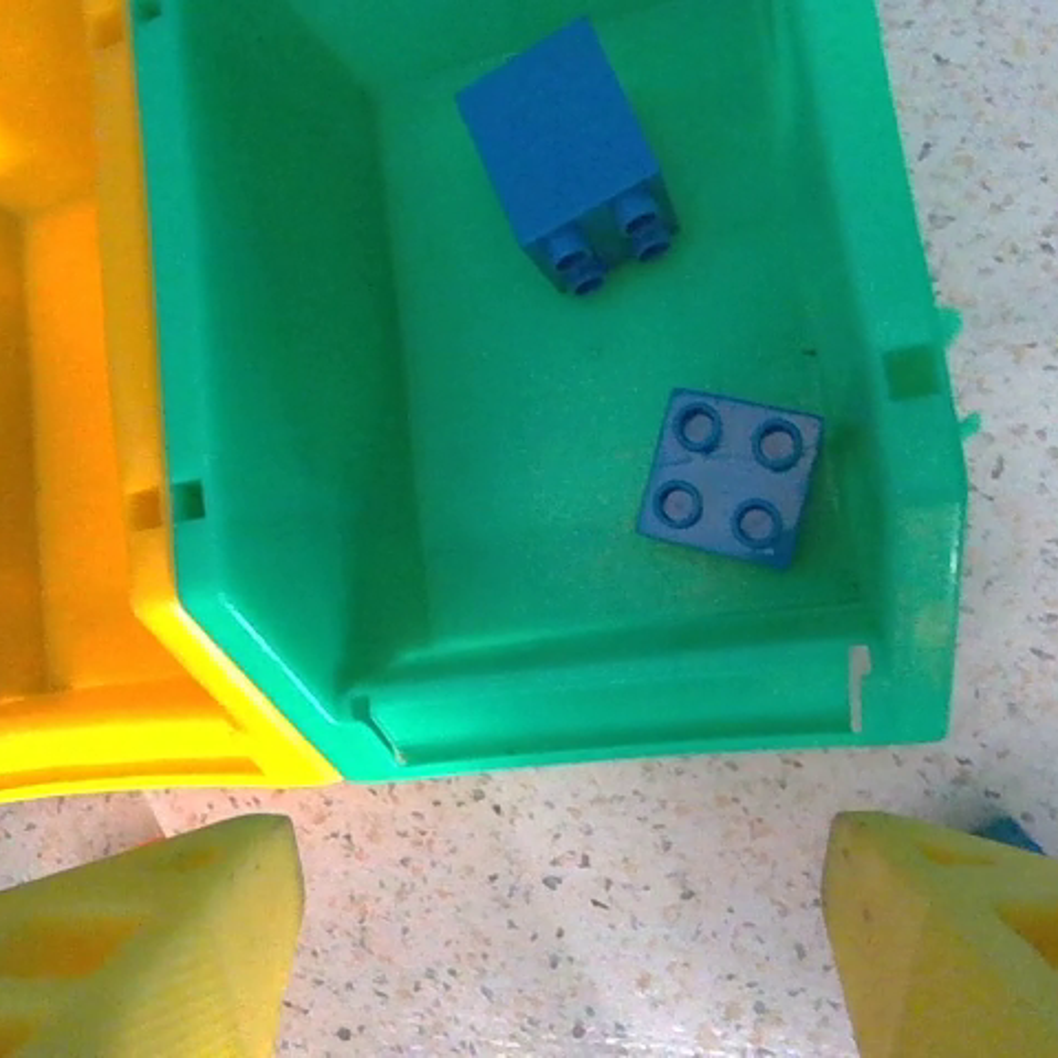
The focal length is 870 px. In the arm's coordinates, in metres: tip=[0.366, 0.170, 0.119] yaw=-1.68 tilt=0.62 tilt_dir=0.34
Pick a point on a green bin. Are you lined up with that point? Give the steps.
Green bin: pixel (501, 717)
Spot straight below the gripper: (672, 756)
Gap right in the image ≈ -0.032 m
Gap up in the image ≈ 0.007 m
Image right, in the arm's axes = (cos(yaw), sin(yaw)) = (cos(-1.68), sin(-1.68)) = (-0.109, -0.994)
Image up, in the arm's axes = (-sin(yaw), cos(yaw)) = (0.994, -0.109)
Move = gap right × image right + gap up × image up = -0.032 × (-0.109, -0.994) + 0.007 × (0.994, -0.109) = (0.010, 0.031) m
Target = tip + move = (0.366, 0.170) + (0.010, 0.031) = (0.376, 0.201) m
Distance to move = √(0.010² + 0.031²) = 0.033 m
Lined up (within 0.02 m)? 0.033 ≥ 0.02, so no
